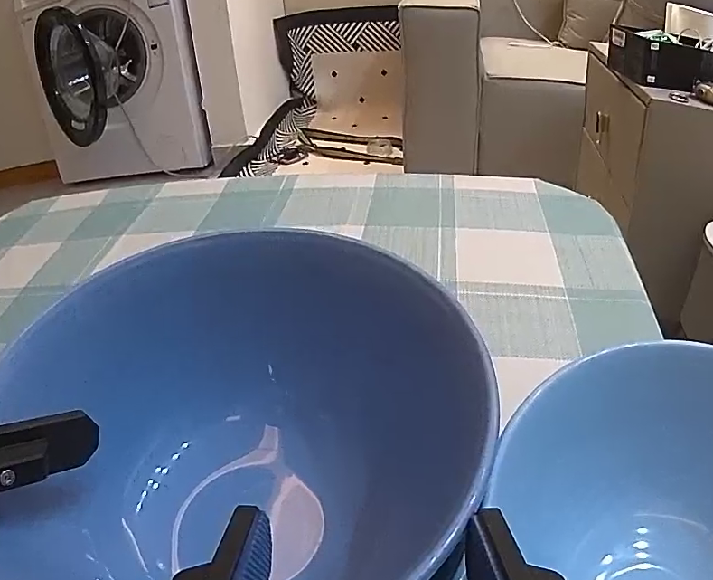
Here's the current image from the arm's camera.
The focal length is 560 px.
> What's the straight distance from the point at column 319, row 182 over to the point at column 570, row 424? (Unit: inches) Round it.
Straight line: 16 inches.
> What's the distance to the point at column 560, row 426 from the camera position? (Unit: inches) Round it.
I'd estimate 7 inches.
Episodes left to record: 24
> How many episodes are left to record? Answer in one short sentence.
There are 24 episodes left to record.
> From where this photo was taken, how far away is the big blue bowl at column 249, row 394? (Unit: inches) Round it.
Looks like 9 inches.
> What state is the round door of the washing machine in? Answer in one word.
Open
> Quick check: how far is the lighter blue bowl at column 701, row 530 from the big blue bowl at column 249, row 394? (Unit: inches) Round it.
~8 inches
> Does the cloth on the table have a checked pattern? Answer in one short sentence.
Yes, the tablecloth has a checked pattern.
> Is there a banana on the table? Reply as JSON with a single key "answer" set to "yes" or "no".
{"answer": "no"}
